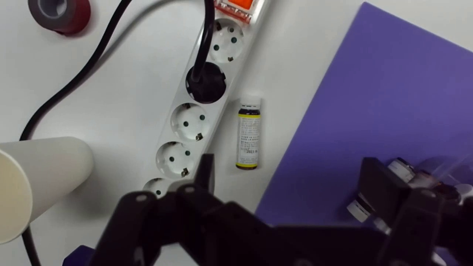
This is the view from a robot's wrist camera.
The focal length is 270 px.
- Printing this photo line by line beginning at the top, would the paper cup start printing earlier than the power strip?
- No
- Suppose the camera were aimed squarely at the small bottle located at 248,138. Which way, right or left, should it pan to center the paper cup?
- Left
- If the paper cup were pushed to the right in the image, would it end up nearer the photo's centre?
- Yes
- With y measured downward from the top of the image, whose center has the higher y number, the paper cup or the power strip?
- The paper cup
